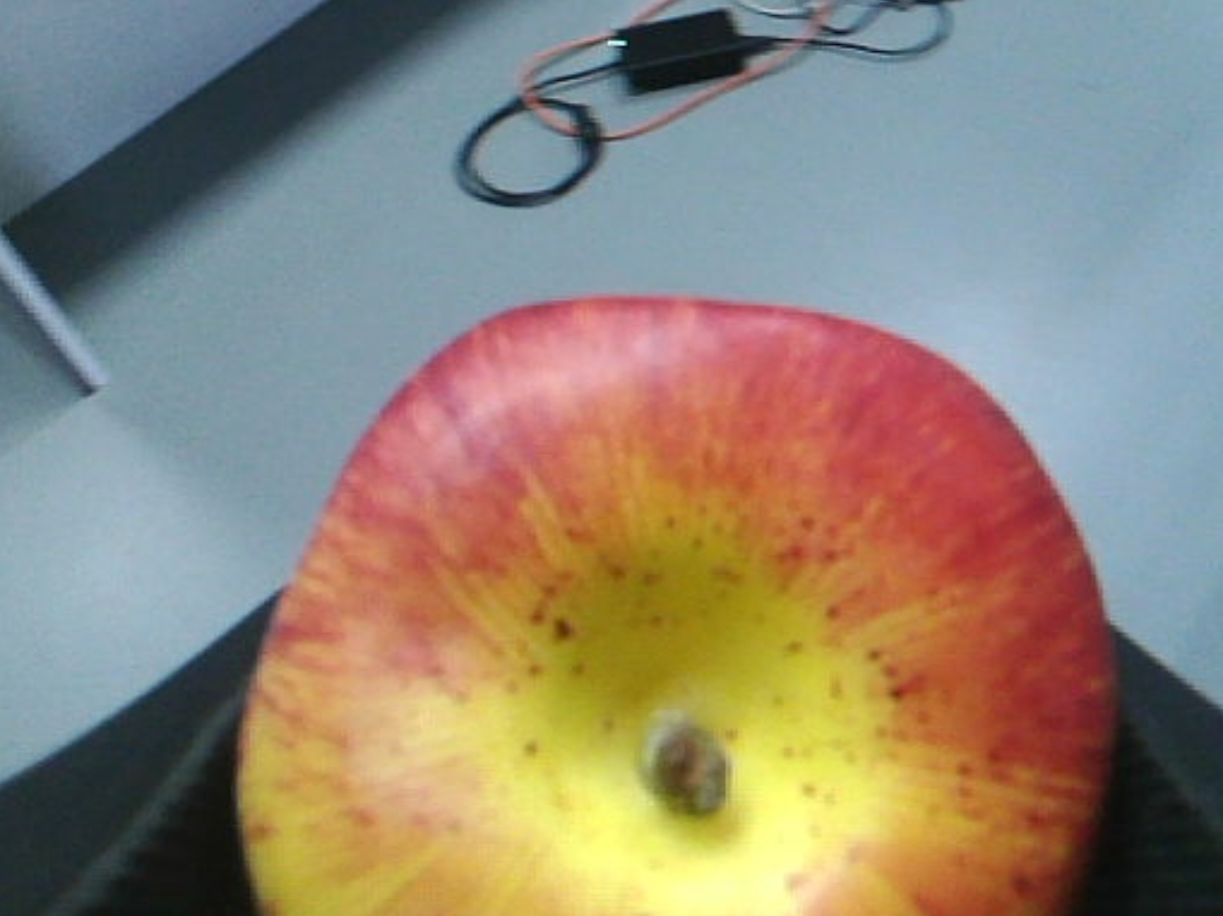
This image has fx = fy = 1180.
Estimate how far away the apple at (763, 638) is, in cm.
8.5
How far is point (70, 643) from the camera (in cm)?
124.7
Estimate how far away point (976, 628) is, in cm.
8.3
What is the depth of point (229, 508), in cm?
132.5
